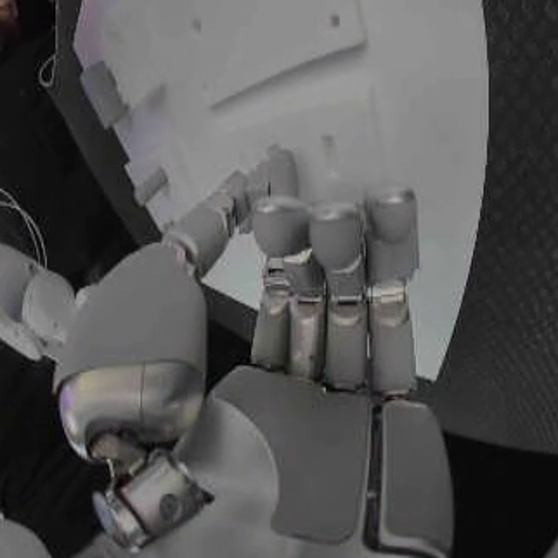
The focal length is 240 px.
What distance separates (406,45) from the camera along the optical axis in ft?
0.22

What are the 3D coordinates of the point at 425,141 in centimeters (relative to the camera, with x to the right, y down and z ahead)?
(6.8, -4.7, 8.9)

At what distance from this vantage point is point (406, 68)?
0.07m

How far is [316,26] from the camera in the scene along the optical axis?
7.3 cm

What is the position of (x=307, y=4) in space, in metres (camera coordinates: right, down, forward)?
(0.015, -0.087, 0.069)

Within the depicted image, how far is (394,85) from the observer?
8.1 centimetres

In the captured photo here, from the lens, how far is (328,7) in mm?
66

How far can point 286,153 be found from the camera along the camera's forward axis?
0.12 meters

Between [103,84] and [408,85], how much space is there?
265 mm

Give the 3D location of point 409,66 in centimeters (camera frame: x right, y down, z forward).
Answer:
(5.6, -6.6, 7.2)

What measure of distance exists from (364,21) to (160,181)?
206 millimetres

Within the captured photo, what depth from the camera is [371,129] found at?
0.308ft

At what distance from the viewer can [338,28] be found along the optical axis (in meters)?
0.07

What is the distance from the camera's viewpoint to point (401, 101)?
0.08 metres
